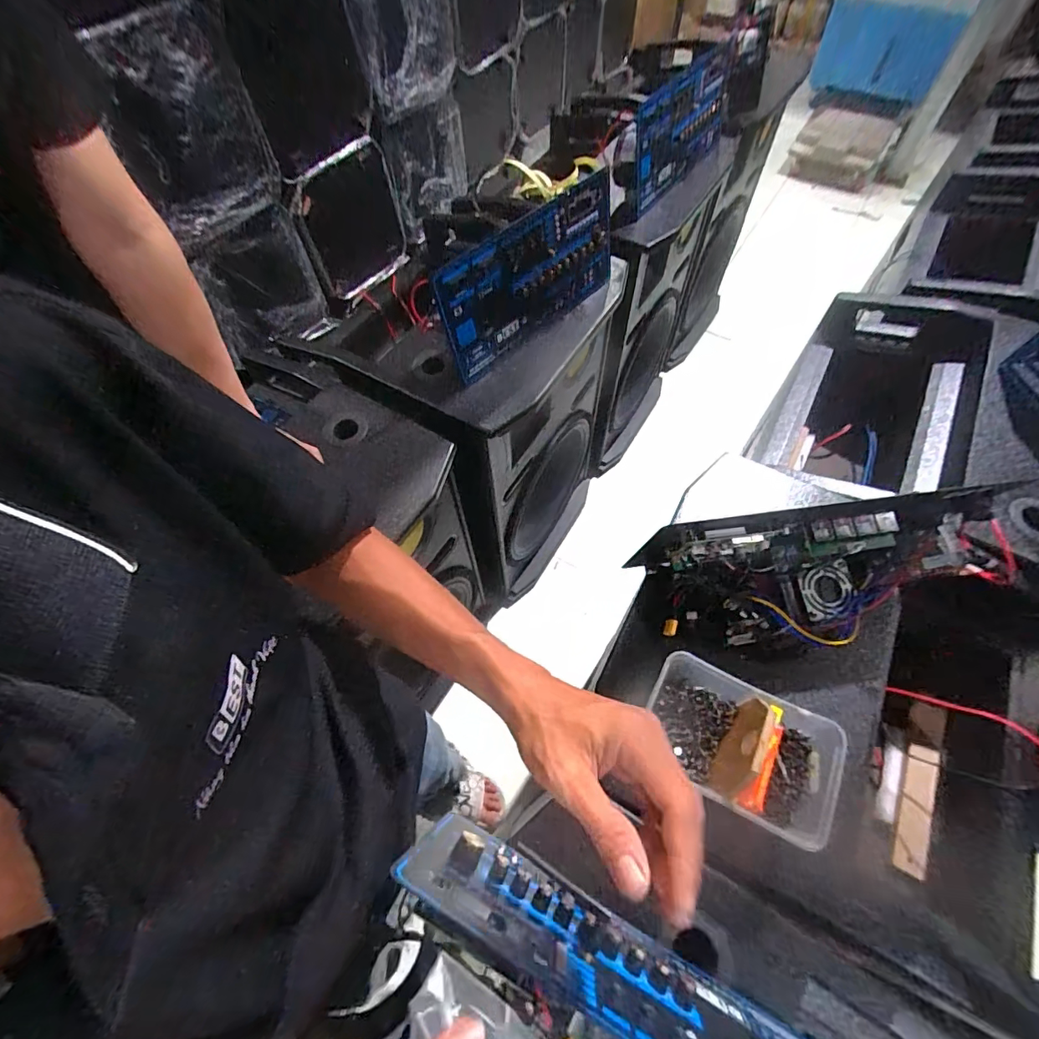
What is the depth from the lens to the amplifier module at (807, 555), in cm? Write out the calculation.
Opposite edges: (625, 567), (998, 517)
True size across the view ≈ 40.8 cm
Size in the image = √((998 − 625)² + (567 − 517)²) = 376 px
Focal length ≈ 480 px
Distance = focal length × true size / size in the image = 480 × 40.8 / 376 = 52.1 cm
